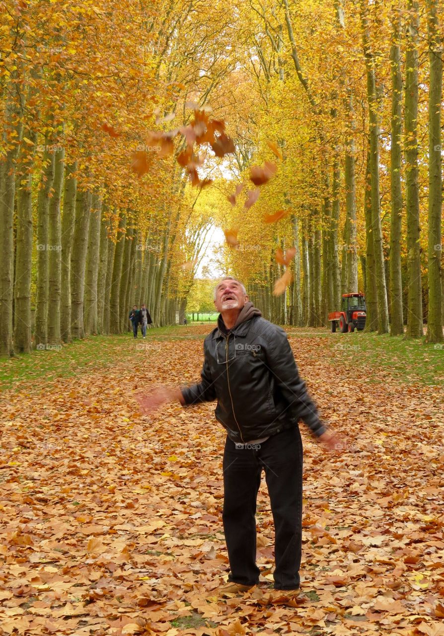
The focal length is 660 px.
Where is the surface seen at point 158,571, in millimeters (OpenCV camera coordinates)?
(-481, 1920, 5004)

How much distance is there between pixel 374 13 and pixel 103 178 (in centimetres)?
985

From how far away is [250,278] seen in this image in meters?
65.6

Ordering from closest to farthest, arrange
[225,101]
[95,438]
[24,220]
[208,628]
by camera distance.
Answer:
1. [208,628]
2. [95,438]
3. [24,220]
4. [225,101]

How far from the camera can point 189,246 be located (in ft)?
224

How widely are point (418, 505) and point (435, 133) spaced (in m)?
15.1

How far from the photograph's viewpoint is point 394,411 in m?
11.3

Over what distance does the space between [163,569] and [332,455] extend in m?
4.01

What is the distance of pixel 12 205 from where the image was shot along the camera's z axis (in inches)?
744

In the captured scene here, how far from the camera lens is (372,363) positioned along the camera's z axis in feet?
58.9

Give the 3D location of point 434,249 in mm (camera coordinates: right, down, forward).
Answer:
(6108, -1964, 18969)

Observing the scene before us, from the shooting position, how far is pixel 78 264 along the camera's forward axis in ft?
89.9

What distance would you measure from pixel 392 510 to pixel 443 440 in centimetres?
304

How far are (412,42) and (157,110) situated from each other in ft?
50.8

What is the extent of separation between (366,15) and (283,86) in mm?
17590

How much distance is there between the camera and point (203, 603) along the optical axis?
4.39 meters

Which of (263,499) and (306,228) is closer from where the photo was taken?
(263,499)

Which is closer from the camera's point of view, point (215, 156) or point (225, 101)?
point (215, 156)

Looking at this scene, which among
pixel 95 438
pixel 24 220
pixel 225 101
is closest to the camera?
pixel 95 438

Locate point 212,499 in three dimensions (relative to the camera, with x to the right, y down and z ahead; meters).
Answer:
(-0.10, 1.88, 6.86)

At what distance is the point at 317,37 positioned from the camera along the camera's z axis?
26.3 meters

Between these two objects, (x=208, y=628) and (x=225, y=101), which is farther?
(x=225, y=101)

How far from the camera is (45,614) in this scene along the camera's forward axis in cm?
421
